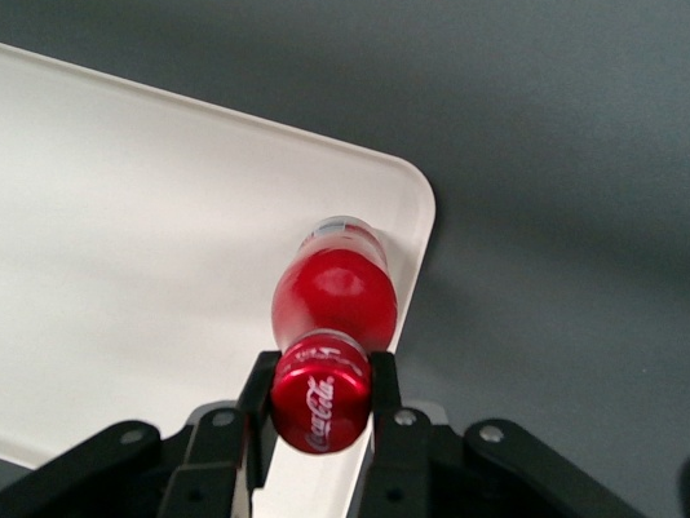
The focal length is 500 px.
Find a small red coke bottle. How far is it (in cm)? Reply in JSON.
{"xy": [335, 299], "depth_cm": 17.9}
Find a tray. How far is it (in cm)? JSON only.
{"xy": [119, 221], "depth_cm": 34.1}
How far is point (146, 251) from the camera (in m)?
0.339
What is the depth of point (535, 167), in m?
0.331
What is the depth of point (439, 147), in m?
0.334
